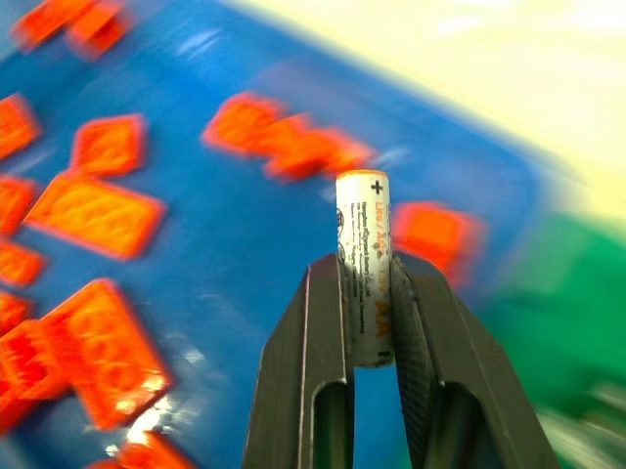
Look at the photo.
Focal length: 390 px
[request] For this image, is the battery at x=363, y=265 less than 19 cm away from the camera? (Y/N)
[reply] Y.
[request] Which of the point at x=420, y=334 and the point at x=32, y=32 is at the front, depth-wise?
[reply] point at x=420, y=334
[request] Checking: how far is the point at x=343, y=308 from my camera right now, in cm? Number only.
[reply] 7.3
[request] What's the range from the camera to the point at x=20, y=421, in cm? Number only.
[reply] 16.2
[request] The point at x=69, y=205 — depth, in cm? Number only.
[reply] 20.3
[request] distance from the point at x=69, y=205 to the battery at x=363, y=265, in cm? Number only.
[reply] 18.2
